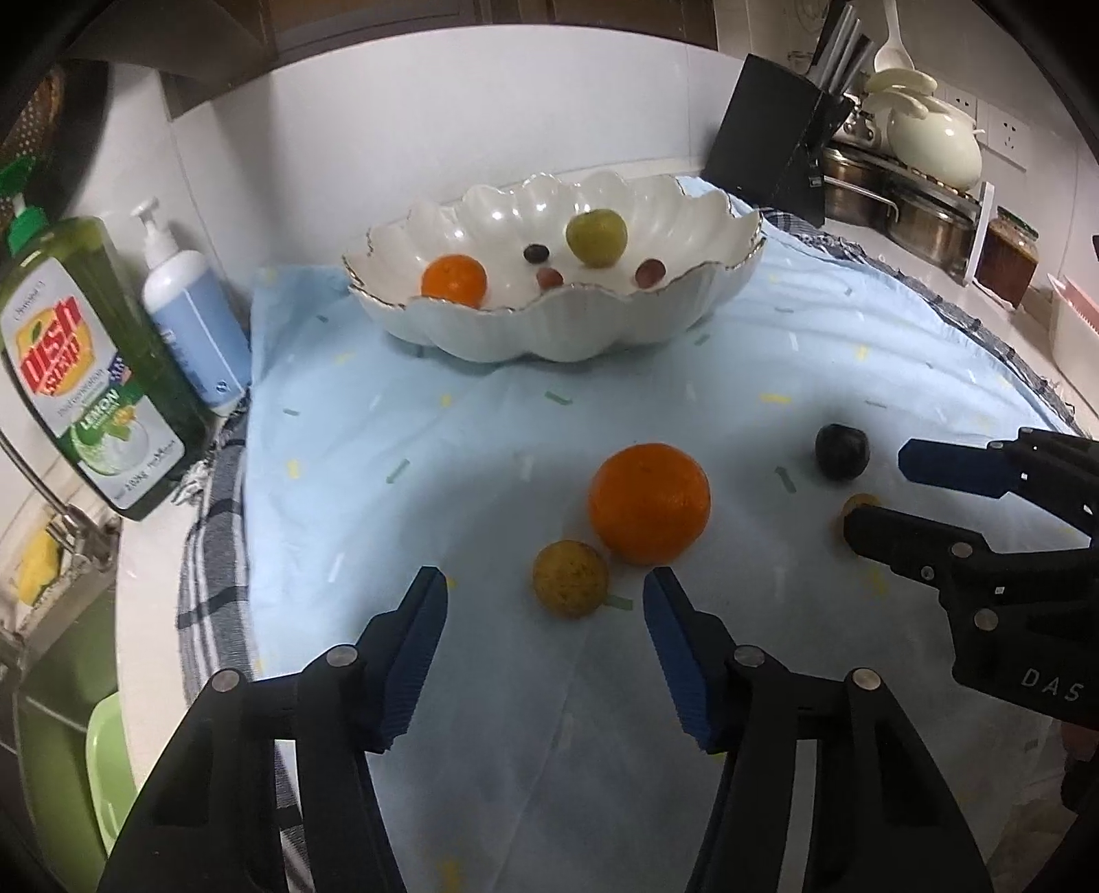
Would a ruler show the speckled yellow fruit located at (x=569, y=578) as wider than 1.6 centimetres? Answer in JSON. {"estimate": true}
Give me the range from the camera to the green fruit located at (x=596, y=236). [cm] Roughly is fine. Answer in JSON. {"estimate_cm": 28}
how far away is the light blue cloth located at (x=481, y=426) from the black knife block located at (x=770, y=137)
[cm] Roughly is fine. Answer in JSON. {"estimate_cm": 50}
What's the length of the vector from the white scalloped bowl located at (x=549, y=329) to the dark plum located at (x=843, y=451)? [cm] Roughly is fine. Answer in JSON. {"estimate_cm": 14}
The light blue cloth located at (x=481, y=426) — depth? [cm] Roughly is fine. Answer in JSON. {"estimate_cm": 21}
